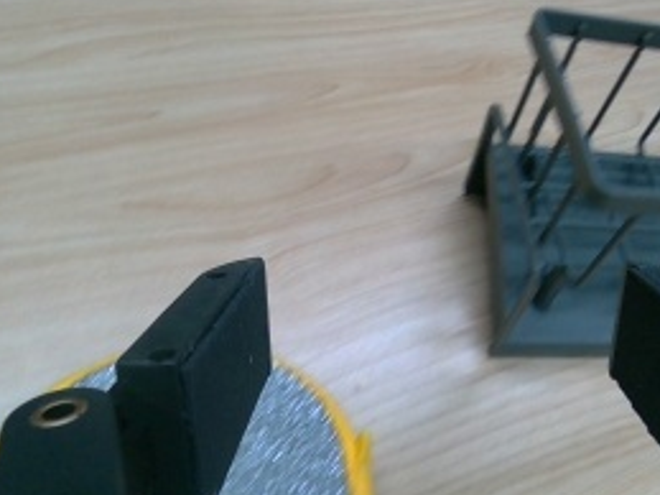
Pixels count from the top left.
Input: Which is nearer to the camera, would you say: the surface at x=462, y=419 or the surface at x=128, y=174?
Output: the surface at x=462, y=419
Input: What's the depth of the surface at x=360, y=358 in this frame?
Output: approximately 22 centimeters
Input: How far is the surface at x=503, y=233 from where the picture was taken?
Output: approximately 23 centimeters
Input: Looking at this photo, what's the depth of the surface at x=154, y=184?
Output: approximately 27 centimeters
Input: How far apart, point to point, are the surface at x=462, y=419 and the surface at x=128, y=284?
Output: approximately 15 centimeters
